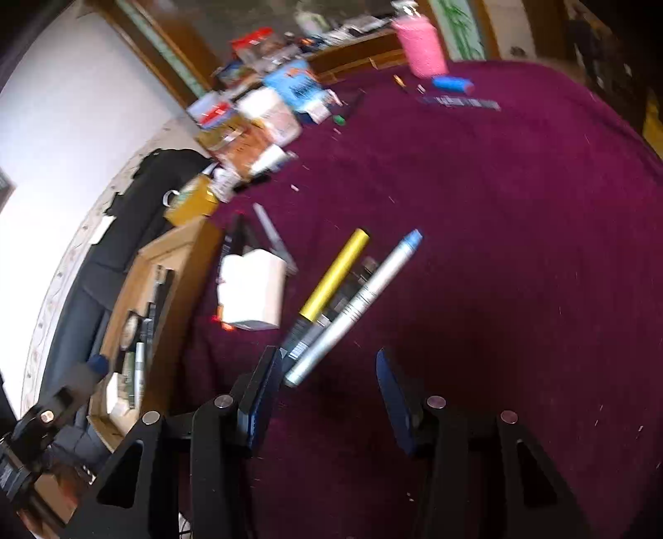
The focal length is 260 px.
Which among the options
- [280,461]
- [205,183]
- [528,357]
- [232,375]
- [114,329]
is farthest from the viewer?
[205,183]

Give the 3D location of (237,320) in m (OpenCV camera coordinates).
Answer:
(-0.069, 0.026, 0.185)

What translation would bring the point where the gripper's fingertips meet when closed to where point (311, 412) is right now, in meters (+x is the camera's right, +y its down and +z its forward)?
(-0.011, 0.046, 0.022)

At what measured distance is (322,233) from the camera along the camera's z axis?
235 millimetres

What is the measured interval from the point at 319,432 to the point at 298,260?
0.479ft

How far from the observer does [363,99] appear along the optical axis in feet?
1.292

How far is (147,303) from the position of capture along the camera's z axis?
0.295m

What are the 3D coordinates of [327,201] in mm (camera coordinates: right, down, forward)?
(0, -88, 257)

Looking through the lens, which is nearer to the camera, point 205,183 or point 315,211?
point 315,211

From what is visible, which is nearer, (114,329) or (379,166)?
(379,166)

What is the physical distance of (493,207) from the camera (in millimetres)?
167

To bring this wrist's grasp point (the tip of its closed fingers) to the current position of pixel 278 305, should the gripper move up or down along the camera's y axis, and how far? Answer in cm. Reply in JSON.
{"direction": "up", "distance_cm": 2.1}

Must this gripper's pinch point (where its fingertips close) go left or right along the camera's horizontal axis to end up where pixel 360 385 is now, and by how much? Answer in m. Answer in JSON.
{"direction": "right", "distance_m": 0.019}

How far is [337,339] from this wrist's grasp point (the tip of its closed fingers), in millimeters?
41

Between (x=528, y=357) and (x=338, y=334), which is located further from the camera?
(x=338, y=334)

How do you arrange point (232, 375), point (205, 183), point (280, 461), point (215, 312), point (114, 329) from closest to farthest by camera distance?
point (280, 461)
point (232, 375)
point (215, 312)
point (114, 329)
point (205, 183)

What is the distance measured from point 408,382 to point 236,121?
0.412 meters

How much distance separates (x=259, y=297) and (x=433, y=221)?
5.80 inches

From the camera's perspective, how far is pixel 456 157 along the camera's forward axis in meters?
0.212

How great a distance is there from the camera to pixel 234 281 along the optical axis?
21.0 cm

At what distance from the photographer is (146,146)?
1150 mm

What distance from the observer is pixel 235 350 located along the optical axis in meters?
0.207

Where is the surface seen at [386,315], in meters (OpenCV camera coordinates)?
(0.039, 0.020, 0.165)

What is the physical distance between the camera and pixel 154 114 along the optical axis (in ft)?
3.730

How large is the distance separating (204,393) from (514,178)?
340 millimetres

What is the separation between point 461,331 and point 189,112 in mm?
587

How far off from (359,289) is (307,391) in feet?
0.263
